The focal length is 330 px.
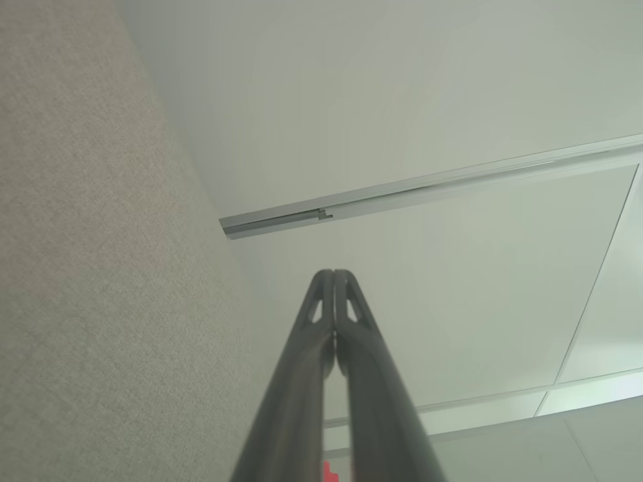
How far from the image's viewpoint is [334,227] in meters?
0.778

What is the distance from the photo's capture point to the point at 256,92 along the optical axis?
0.597m

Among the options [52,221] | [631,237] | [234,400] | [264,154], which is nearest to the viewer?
[52,221]

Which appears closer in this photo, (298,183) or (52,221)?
(52,221)

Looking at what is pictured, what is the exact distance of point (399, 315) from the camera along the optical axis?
37.29 inches

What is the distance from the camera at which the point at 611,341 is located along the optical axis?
1.036 m

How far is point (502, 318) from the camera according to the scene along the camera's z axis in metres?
0.964

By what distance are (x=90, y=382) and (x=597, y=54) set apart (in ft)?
2.876

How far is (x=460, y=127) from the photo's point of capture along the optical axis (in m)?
0.652

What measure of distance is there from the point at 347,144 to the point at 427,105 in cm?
16.9

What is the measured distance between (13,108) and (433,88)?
609 mm

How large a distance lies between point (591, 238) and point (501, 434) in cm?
79.3

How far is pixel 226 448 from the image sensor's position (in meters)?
0.306

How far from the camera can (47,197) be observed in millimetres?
184

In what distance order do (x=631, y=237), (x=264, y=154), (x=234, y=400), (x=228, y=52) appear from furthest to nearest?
1. (x=631, y=237)
2. (x=264, y=154)
3. (x=228, y=52)
4. (x=234, y=400)

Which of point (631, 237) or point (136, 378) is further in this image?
point (631, 237)

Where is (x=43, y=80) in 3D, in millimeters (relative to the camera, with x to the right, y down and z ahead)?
(-166, -96, 201)

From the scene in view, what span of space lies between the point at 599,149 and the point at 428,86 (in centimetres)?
42.9

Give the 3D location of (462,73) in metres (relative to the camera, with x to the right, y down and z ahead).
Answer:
(0.259, -0.308, 0.595)

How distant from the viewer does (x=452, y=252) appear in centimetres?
82.5

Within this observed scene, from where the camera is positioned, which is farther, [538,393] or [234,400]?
[538,393]

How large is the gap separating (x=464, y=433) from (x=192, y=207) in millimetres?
1291

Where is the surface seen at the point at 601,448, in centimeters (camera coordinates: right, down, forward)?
(98.5, 73.1, 102.1)
